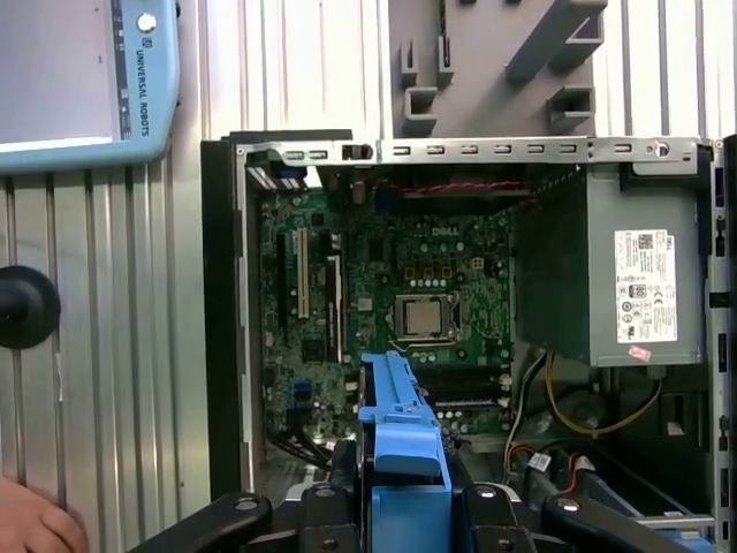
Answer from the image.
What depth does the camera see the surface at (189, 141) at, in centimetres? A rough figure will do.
That's 46 centimetres.
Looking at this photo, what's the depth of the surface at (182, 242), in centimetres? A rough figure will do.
46 centimetres, roughly.
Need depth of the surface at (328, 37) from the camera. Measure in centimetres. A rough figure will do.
It's about 46 centimetres away.
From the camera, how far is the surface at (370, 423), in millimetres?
147 millimetres from the camera.
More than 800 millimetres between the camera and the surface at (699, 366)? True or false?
false
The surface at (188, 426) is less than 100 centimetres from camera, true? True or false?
true
